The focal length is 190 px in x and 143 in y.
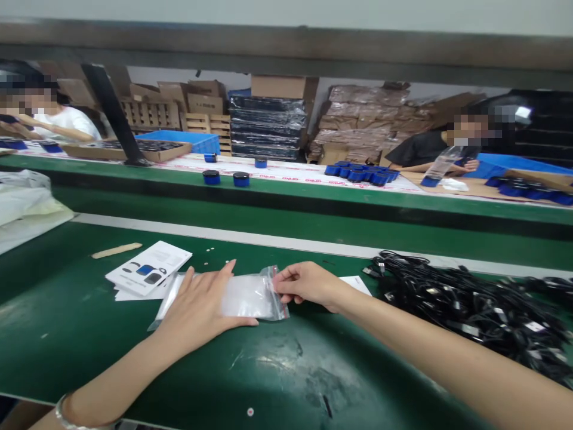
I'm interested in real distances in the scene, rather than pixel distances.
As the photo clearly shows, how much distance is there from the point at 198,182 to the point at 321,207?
18.88 inches

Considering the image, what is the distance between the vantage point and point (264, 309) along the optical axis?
10.32 inches

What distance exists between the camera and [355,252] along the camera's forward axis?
0.414 meters

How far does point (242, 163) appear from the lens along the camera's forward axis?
35.76 inches

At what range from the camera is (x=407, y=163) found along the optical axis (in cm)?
115.5

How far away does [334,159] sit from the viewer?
2.957 meters

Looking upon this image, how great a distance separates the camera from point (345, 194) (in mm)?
707

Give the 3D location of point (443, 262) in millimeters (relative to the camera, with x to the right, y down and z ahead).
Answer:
(335, 136, 430)

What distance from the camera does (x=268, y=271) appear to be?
0.305 m

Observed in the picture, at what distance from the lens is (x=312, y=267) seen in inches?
10.33

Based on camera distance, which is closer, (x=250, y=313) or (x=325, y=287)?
(x=325, y=287)

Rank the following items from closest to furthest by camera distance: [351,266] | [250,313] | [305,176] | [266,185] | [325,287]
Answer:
[325,287] < [250,313] < [351,266] < [266,185] < [305,176]

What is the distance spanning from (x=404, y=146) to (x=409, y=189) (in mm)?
534

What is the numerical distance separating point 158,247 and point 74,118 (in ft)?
4.627

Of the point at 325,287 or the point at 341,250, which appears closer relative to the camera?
the point at 325,287

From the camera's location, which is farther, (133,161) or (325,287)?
(133,161)

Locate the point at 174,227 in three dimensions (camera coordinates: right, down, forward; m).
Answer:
(-0.267, 0.039, 0.422)

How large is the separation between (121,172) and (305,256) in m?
0.861

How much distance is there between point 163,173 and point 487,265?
1.061m

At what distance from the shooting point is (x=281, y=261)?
1.237 ft

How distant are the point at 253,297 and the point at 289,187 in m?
0.553

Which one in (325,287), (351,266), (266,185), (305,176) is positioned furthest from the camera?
(305,176)

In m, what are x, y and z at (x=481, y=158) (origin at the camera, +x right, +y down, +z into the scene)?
(1.201, -0.467, 1.258)
